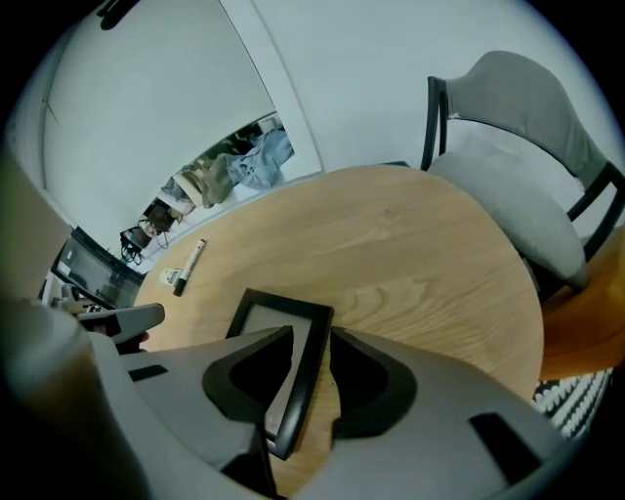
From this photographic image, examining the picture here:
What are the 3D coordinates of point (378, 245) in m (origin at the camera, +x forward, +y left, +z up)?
(0.166, -0.078, 0.008)

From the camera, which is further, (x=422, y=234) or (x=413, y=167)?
(x=413, y=167)

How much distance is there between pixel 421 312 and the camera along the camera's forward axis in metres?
0.11

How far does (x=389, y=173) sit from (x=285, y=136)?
701mm

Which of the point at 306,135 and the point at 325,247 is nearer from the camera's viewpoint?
the point at 325,247

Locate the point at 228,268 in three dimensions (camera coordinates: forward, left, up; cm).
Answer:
(23.4, 14.4, -2.7)

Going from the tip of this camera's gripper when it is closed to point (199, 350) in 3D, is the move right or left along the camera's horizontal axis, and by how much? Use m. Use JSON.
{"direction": "left", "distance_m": 0.049}

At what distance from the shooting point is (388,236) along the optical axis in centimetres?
16.8

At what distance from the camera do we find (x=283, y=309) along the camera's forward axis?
150 mm

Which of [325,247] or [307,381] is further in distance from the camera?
[325,247]

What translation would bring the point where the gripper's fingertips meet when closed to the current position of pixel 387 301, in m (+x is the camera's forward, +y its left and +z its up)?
(0.021, -0.078, 0.007)

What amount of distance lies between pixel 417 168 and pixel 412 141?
0.16 metres

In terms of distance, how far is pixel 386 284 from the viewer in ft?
0.45

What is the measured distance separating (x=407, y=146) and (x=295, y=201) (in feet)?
2.36

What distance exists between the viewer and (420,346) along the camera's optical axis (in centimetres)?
9.5

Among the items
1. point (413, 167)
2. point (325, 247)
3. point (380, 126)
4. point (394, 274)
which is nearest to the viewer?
point (394, 274)

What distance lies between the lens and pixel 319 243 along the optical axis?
19.7 centimetres

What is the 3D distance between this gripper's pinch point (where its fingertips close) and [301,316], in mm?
35

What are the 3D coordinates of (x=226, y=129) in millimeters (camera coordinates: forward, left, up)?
(617, 479, 685)

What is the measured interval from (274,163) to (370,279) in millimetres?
704

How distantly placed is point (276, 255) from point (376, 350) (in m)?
0.17

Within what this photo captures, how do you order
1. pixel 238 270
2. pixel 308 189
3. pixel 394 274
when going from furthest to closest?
pixel 308 189 → pixel 238 270 → pixel 394 274

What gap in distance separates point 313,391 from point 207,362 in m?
0.10

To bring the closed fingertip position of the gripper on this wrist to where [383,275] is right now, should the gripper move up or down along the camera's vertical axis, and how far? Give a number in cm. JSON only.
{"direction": "up", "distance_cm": 2.9}

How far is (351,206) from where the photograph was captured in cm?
22.1

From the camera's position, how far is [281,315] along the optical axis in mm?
147

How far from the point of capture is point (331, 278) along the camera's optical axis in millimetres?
161
